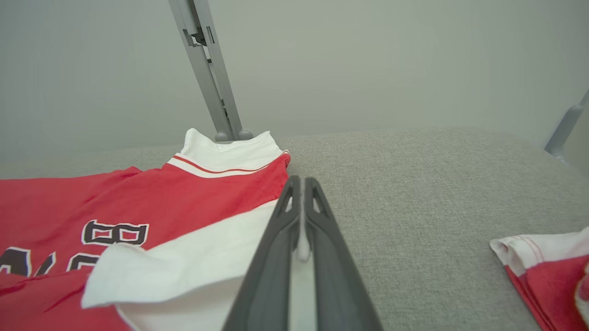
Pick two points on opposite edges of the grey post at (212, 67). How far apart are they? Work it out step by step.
Real size ≈ 8.2 cm
Opposite edges: (194, 74), (224, 64)
Apparent size = √((224 - 194)² + (74 - 64)²) = 32 px
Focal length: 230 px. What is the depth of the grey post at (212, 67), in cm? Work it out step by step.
Depth = focal length × real size / apparent size = 230 × 8.2 / 32 = 58.9 cm
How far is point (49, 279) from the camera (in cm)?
16.2
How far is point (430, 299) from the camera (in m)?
0.143
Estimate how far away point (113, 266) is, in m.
0.118
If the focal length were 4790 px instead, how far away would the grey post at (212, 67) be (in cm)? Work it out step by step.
Depth = focal length × real size / apparent size = 4790 × 8.2 / 32 = 1227.4 cm
